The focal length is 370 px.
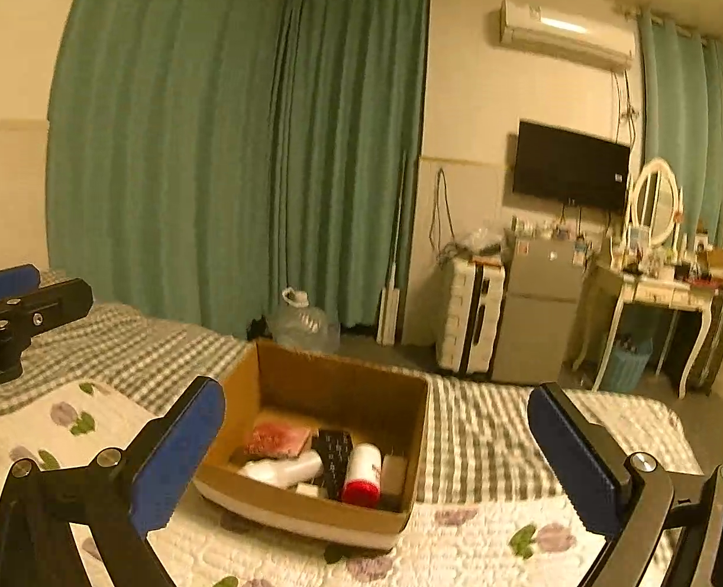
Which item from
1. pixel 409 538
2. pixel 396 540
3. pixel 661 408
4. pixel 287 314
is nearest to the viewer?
pixel 396 540

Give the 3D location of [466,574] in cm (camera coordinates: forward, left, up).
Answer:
(26.7, -9.7, -27.6)

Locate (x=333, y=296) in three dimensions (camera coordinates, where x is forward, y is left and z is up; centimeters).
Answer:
(237.8, 17.9, -2.0)

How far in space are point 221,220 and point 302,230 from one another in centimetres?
66.7

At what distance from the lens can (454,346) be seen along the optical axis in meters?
1.809

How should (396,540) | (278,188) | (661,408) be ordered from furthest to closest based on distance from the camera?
(278,188)
(661,408)
(396,540)

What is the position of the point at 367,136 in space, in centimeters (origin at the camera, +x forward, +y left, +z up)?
(205.0, -3.1, 93.7)

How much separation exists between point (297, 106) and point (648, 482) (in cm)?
239.9

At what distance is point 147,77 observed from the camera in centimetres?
101.1

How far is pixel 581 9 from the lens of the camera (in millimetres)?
1462

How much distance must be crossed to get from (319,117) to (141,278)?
1455 mm

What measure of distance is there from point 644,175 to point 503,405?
1.980 metres

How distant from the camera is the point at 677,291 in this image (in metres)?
1.393

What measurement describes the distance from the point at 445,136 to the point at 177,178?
4.795ft

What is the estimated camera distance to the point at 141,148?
3.631 ft

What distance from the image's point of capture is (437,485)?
0.385 m

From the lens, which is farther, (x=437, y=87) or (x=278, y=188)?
(x=278, y=188)

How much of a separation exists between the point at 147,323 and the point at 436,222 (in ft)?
5.685

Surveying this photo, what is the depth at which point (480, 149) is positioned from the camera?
6.242 ft

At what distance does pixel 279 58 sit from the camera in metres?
1.921

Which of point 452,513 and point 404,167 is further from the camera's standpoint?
point 404,167

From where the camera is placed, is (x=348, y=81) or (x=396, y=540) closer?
(x=396, y=540)

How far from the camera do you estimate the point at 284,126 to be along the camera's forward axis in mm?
2081
